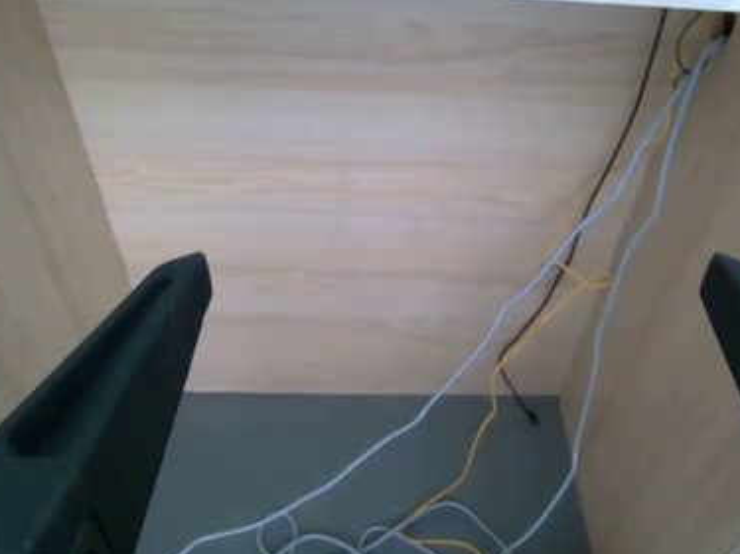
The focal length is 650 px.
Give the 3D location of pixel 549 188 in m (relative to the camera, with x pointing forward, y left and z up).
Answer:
(0.886, -0.242, 0.115)

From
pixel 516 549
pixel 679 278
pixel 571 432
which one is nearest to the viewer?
pixel 679 278

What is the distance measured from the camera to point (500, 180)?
2.887 ft

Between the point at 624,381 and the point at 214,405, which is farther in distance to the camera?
the point at 214,405

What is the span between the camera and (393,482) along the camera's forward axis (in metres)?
1.08

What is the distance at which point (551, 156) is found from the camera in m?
0.85

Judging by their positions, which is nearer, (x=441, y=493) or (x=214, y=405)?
(x=441, y=493)

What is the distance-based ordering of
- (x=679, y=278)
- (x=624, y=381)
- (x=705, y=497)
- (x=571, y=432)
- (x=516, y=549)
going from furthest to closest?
(x=571, y=432), (x=516, y=549), (x=624, y=381), (x=679, y=278), (x=705, y=497)

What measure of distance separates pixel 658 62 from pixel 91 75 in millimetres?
642

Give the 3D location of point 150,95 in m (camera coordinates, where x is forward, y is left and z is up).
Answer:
(0.806, 0.252, 0.208)

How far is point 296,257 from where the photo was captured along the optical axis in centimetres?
97.9

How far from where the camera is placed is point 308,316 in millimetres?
1065

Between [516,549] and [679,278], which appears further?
[516,549]

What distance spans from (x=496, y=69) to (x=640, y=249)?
310mm

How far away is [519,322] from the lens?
1.06 m

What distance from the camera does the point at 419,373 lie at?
1.16 meters

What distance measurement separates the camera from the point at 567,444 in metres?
1.13

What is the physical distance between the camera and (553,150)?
84.6cm

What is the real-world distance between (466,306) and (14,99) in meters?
0.65

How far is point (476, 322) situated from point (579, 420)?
23.8 centimetres

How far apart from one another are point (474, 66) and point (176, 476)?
783mm

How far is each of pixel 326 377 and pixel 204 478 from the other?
0.26 metres

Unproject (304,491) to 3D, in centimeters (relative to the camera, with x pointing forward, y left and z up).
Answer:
(107.5, 10.3, -35.1)
